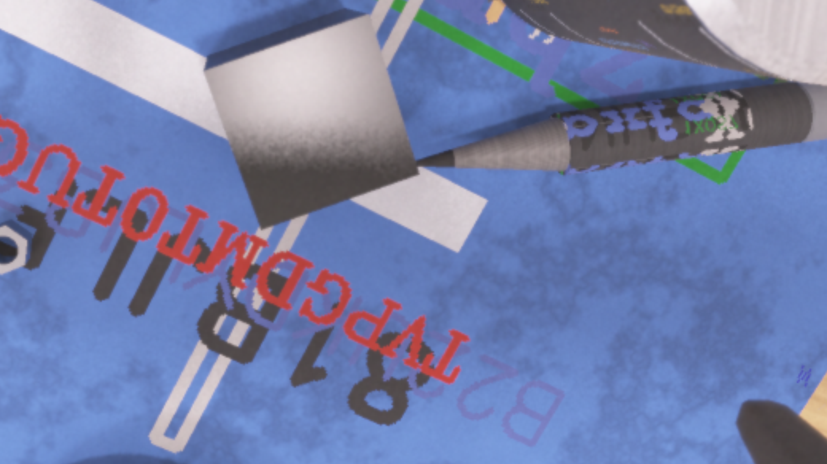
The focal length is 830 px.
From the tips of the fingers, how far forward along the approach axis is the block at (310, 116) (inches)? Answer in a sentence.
Only counting the approach direction, the block at (310, 116) is forward of the fingertip plane by 4.1 in.

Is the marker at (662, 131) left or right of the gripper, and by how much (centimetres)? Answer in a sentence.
The arm's lateral step to align the jaws with the marker at (662, 131) is 10.0 cm to the right.

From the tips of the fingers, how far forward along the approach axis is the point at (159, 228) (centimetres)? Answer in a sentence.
Measured along the approach axis, the fingertips are short of the point at (159, 228) by 13.0 cm.

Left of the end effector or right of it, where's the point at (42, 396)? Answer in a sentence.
To reach the point at (42, 396), the hand has to go left.

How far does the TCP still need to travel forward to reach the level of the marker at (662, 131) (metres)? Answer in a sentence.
Measured along the approach axis, the fingertips are short of the marker at (662, 131) by 0.135 m.

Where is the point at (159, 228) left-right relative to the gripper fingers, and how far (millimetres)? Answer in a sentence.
The side-to-side move that centers the gripper on the point at (159, 228) is 45 mm to the left.

